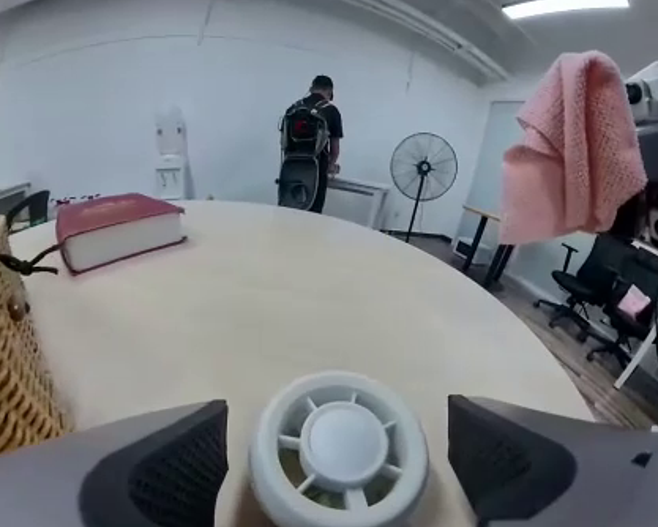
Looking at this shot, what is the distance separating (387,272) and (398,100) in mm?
3243

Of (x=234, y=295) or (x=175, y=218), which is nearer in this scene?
(x=234, y=295)

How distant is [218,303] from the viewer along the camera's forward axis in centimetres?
21.3

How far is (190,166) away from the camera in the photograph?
2.296m

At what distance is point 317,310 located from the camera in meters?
0.225

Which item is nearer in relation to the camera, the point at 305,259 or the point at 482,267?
the point at 305,259

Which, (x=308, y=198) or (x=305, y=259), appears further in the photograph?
(x=308, y=198)

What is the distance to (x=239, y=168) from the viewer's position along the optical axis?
247.7 cm

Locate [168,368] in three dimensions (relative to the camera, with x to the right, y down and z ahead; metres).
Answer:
(-0.110, 0.068, 0.135)

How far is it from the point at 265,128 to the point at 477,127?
3.088m

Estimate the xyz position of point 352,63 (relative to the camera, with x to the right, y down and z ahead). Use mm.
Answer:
(247, -2341, 2367)

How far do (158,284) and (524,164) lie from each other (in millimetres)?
320

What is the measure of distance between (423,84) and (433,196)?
158.2cm

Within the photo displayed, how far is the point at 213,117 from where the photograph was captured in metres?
2.186

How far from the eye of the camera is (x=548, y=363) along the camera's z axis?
178 mm

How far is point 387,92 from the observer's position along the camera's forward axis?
2606mm

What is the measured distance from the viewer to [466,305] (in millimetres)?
276

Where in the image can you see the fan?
[340, 447]
